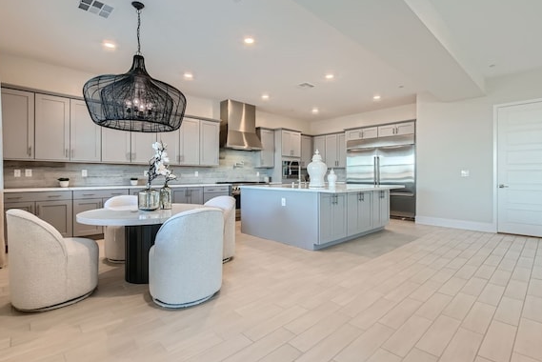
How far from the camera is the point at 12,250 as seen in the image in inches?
80.6

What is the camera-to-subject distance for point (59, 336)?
179 cm

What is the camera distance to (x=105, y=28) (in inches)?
127

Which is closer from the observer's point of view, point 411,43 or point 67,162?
point 411,43

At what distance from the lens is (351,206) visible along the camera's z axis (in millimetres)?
4312

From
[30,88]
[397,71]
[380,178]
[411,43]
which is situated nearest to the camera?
[411,43]

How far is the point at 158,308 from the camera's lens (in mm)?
2204

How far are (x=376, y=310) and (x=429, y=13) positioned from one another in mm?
2972

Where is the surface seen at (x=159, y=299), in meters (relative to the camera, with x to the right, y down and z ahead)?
(-0.90, 0.96, 2.20)

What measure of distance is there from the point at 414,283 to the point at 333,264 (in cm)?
86

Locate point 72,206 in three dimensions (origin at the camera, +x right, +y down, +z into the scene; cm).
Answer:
(-309, 39, 421)

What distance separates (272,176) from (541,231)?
5.64 meters

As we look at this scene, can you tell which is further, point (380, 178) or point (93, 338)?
point (380, 178)

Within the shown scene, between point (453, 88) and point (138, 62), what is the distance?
16.1 feet

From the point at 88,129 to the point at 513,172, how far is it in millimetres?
7518

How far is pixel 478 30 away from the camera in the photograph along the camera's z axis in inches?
137

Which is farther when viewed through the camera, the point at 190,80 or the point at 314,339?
the point at 190,80

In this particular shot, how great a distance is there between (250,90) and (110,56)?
2.67 meters

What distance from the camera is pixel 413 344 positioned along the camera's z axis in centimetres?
176

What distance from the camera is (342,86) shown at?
5.53 m

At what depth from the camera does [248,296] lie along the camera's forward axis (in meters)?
2.40

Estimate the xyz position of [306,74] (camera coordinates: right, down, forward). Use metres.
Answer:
(0.63, -1.90, 4.87)

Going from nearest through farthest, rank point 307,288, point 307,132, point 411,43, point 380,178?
1. point 307,288
2. point 411,43
3. point 380,178
4. point 307,132
